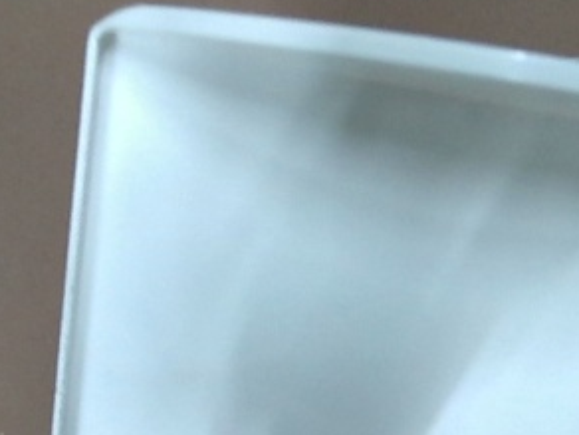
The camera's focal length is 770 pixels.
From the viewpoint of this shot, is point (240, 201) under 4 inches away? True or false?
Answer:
false
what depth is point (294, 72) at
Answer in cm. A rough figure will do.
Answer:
approx. 17 centimeters
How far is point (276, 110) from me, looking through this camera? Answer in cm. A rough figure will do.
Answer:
approx. 17 centimeters
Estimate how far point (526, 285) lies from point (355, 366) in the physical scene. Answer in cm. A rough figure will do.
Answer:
approx. 5 centimeters
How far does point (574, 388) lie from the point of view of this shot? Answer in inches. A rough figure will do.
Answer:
approx. 8 inches
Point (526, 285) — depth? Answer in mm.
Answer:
approx. 189 millimeters
